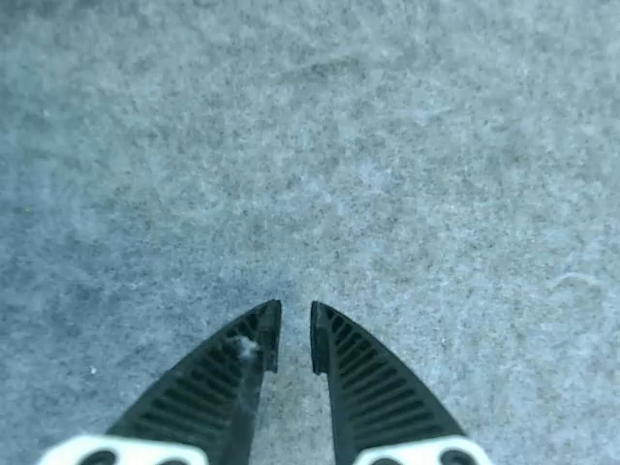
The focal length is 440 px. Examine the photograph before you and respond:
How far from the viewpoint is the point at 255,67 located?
0.166 m

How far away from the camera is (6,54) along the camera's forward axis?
15.1 centimetres

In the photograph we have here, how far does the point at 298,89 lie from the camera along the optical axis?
0.169m
